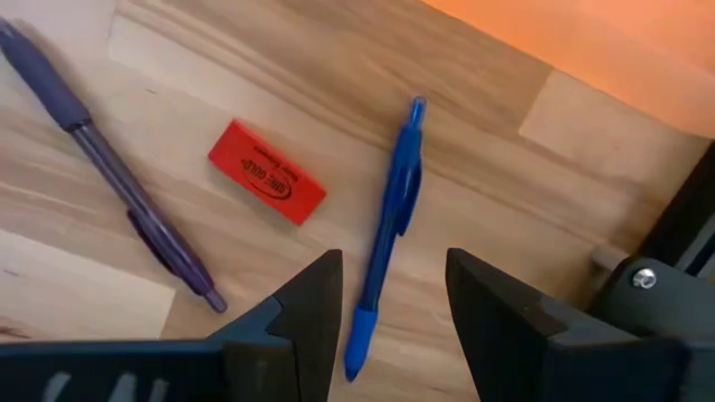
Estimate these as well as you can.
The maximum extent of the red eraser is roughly 0.050 m.
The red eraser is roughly 0.021 m across.
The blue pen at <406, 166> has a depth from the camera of 0.157 m.
